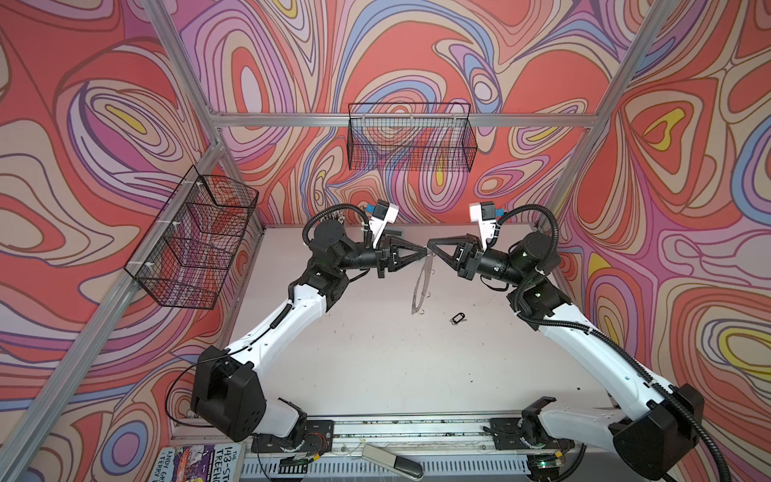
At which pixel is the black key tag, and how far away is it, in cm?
(457, 319), 96.3 cm
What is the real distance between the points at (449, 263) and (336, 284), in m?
0.231
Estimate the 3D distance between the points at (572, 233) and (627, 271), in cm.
28.8
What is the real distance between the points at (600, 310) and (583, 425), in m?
0.543
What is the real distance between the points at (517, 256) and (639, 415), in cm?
27.7
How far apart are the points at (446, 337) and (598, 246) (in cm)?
56.9
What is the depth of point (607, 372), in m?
0.445
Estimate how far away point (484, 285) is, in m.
0.617
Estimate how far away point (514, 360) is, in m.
0.884
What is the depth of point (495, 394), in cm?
82.6
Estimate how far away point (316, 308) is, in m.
0.546
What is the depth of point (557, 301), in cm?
53.3
